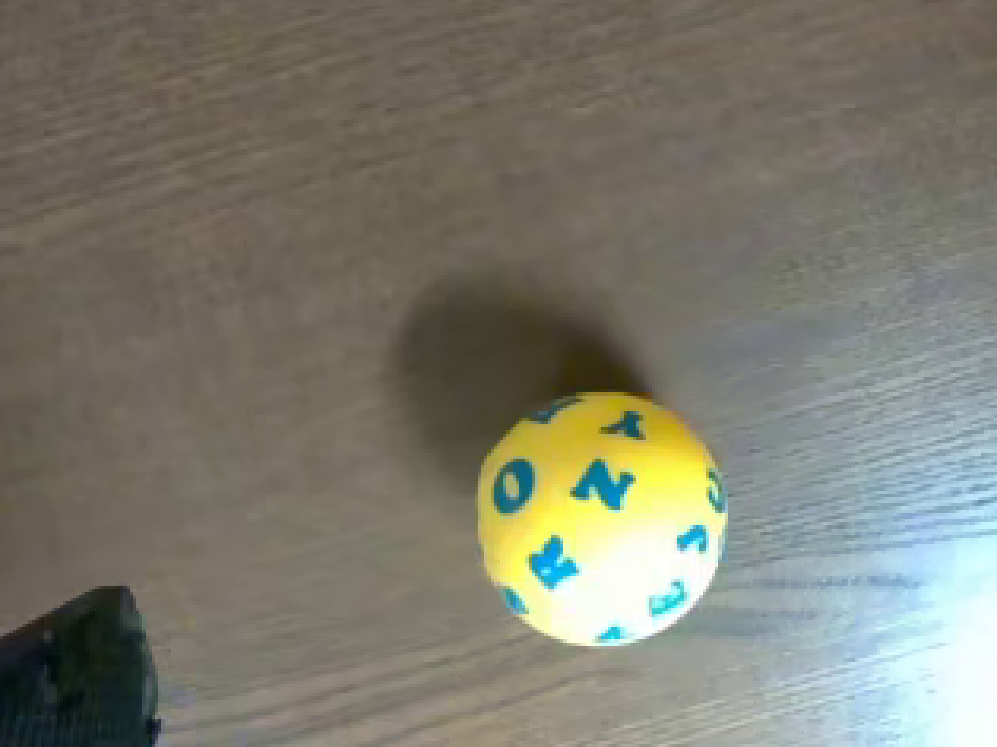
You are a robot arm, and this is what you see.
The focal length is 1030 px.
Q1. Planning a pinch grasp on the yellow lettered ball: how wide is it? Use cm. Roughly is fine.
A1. 6

